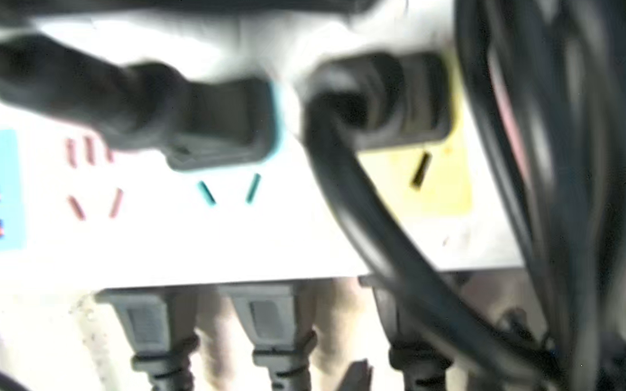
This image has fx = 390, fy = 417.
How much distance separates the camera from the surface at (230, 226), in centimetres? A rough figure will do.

11 centimetres

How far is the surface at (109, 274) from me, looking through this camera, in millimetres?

128 millimetres

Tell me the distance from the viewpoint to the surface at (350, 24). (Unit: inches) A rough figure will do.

3 inches

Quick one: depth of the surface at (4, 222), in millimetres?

139 millimetres

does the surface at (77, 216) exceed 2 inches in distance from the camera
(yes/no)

yes

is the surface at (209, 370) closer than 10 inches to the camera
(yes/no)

yes

